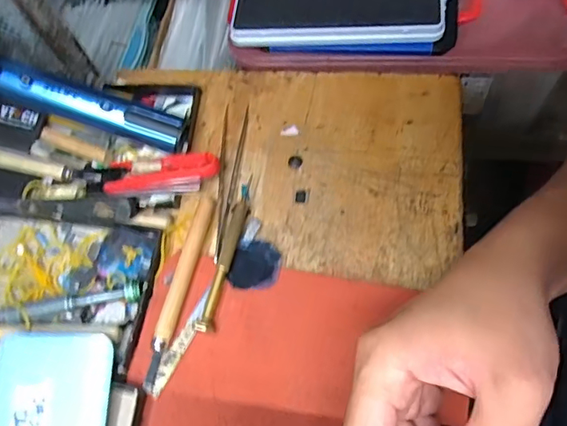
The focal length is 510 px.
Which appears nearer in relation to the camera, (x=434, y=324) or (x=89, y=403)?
(x=434, y=324)

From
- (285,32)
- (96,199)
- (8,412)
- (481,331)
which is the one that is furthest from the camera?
(285,32)

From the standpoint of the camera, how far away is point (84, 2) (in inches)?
24.23

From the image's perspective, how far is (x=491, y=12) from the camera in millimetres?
448

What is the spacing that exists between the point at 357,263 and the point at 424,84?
0.15 meters

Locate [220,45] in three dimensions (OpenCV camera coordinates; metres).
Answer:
(-0.066, -0.175, 0.535)

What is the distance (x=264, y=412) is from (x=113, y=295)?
12.4cm

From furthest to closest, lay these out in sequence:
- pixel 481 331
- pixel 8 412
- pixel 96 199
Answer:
1. pixel 96 199
2. pixel 8 412
3. pixel 481 331

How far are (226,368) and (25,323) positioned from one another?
0.14 meters

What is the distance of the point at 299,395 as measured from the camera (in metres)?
0.30

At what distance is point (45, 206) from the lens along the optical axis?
14.24 inches

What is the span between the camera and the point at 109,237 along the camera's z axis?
0.36 meters

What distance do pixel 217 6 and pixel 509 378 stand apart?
0.46m

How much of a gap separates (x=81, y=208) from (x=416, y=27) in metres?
0.29

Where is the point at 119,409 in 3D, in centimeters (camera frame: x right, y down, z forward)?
(-9.8, 11.8, 30.6)

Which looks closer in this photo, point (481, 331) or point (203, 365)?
point (481, 331)

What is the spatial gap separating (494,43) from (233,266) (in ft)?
0.97

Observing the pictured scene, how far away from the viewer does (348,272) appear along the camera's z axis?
0.34 m

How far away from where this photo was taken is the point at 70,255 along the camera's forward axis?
1.180 ft

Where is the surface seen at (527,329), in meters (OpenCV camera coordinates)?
(0.104, 0.049, 0.218)

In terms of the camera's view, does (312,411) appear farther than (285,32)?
No

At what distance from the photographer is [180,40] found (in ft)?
1.83

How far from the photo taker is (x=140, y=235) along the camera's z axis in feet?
1.17
